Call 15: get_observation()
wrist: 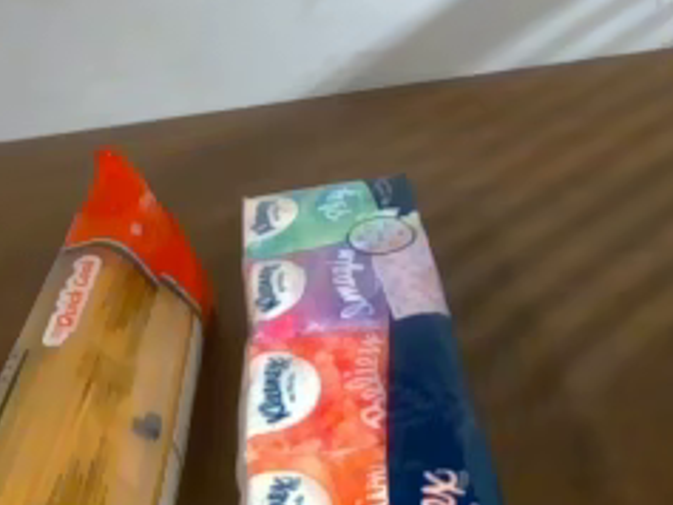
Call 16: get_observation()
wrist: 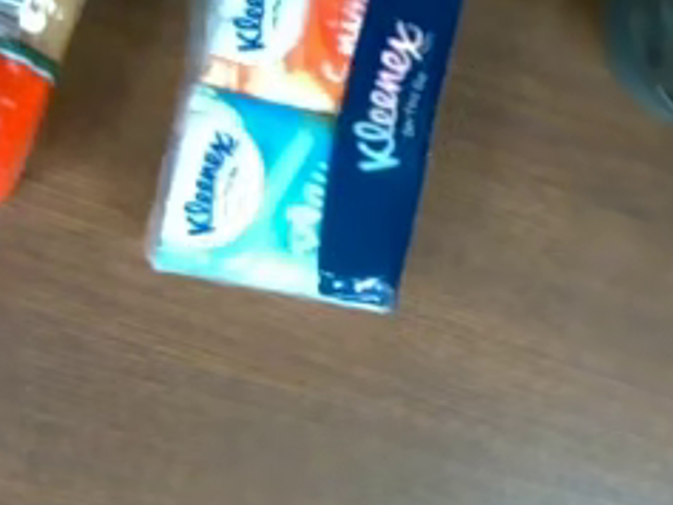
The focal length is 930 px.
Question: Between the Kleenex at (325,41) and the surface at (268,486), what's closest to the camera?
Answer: the Kleenex at (325,41)

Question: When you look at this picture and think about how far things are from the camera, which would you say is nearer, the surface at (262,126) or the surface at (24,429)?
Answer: the surface at (262,126)

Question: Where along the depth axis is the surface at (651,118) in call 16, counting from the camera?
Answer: around 0.347 m

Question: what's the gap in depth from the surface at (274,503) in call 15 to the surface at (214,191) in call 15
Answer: around 0.279 m

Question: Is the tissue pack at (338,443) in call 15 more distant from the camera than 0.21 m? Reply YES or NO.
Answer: YES

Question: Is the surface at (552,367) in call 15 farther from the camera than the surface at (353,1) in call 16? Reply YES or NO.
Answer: YES

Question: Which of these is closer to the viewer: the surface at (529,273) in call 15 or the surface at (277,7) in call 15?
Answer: the surface at (529,273) in call 15

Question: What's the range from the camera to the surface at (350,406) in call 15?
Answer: around 0.287 m

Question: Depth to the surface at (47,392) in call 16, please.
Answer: around 0.310 m

